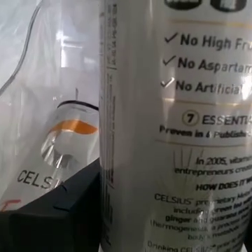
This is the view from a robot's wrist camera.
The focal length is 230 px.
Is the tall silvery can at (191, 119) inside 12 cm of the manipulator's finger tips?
yep
